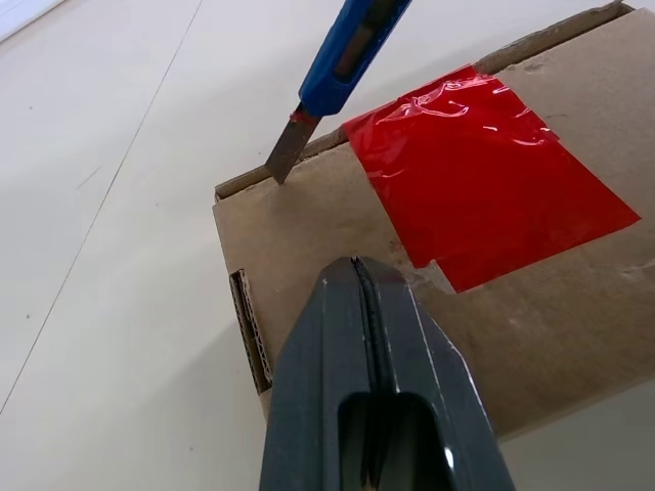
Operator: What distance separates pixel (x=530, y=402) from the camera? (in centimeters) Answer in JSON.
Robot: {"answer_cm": 8.1}
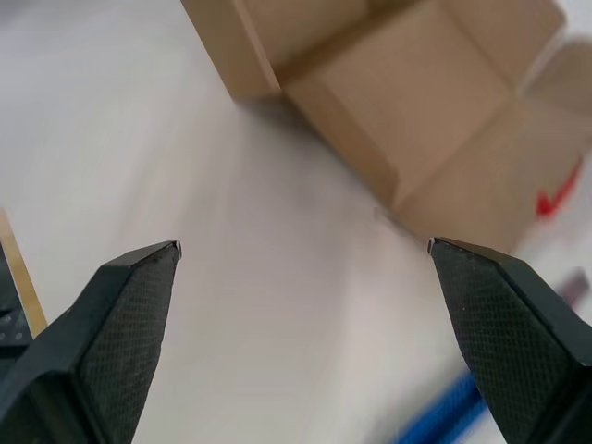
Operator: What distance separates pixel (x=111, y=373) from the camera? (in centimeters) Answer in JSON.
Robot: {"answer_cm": 6.1}
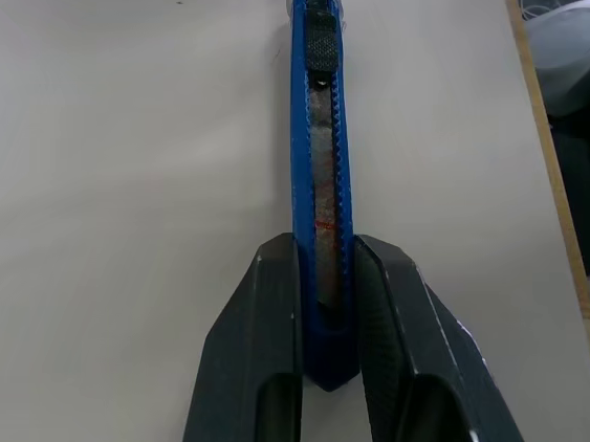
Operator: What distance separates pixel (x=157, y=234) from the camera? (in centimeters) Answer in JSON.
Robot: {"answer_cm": 10.7}
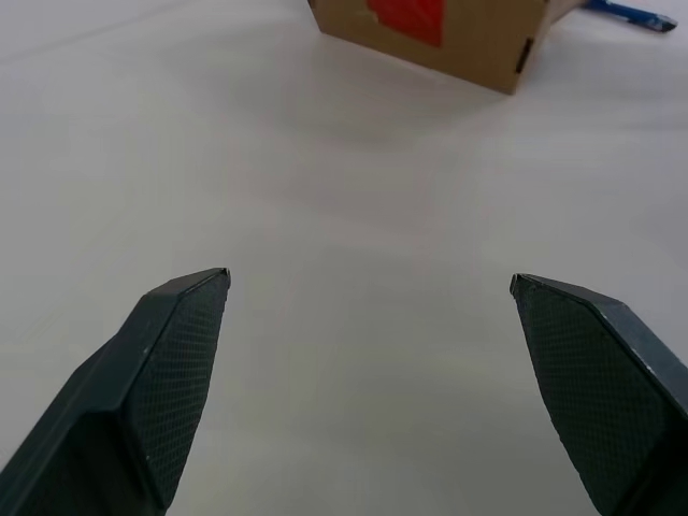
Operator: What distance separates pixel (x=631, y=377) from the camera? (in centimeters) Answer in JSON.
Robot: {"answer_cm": 6.2}
